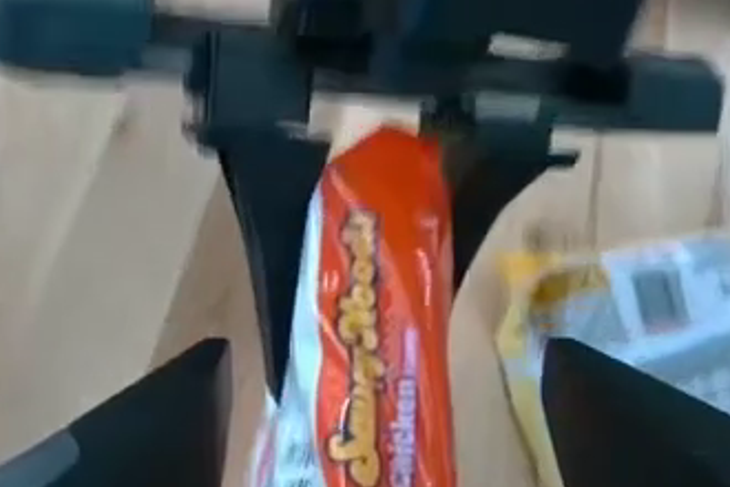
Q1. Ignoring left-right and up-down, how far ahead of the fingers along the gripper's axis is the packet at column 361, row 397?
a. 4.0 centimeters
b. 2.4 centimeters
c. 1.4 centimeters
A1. b

